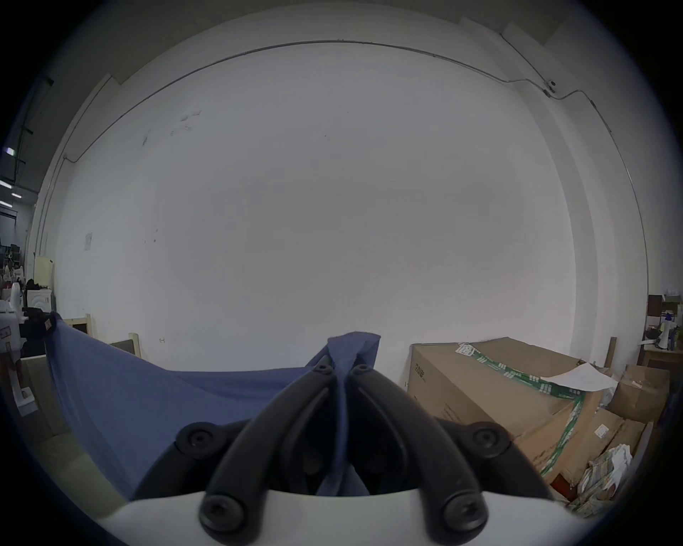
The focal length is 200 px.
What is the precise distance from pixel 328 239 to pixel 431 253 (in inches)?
17.36

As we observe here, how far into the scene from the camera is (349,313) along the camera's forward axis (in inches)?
31.37

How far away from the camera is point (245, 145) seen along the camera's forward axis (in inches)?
33.64

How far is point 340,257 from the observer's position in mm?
809

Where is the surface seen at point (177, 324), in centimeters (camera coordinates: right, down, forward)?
(-84.3, 26.3, 79.5)

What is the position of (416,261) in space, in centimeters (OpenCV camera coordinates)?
(31.4, -5.1, 80.2)

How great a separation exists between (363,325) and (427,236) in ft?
1.507

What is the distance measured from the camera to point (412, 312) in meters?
0.793

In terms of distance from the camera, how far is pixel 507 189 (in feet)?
2.633

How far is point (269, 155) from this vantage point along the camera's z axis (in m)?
0.846

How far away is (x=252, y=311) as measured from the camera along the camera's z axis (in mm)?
800

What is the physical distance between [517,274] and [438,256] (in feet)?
1.640

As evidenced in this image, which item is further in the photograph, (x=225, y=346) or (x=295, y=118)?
(x=295, y=118)

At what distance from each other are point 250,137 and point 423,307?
1207 millimetres

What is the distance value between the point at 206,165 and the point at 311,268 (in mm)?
850

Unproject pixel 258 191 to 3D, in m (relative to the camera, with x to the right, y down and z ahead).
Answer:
(-0.383, -0.379, 0.832)

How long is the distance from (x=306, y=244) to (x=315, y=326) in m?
0.335

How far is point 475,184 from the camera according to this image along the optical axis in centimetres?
81.0

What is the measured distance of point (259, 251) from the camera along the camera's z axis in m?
0.815

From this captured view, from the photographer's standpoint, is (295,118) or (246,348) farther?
(295,118)
